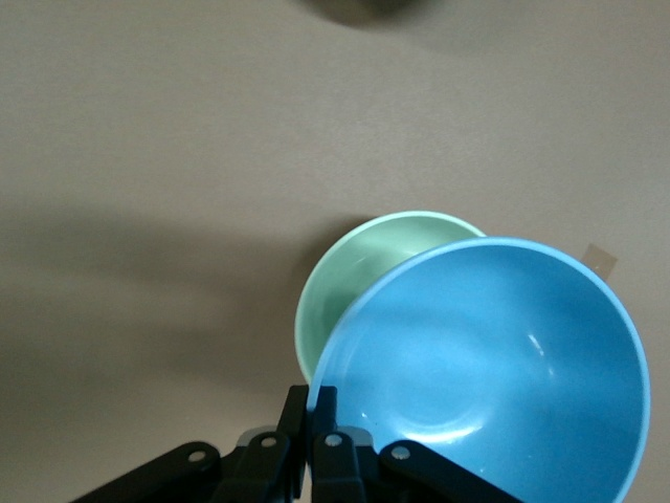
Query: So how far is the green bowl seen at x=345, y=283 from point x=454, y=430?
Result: 0.114 m
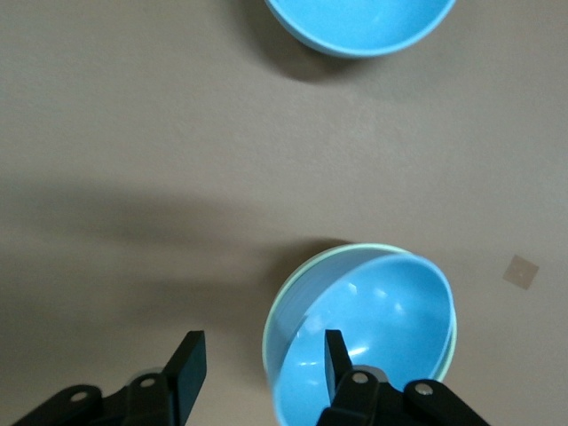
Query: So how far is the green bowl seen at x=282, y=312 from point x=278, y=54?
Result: 0.179 m
